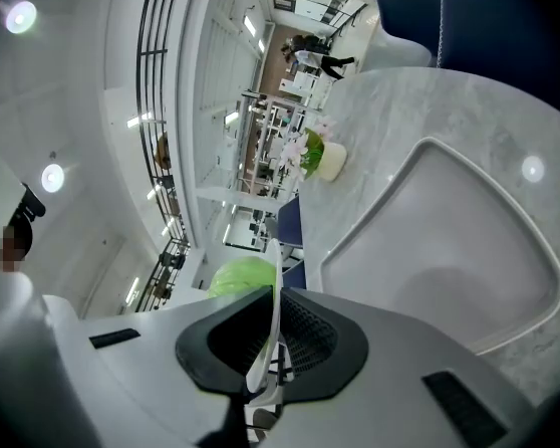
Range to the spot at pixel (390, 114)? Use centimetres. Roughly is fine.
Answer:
Roughly 24 cm.
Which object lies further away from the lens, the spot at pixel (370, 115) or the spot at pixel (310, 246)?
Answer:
The spot at pixel (310, 246).
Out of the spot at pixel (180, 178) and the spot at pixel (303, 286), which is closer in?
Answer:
The spot at pixel (303, 286).
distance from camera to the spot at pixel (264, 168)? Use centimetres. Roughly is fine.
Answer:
Roughly 291 cm.
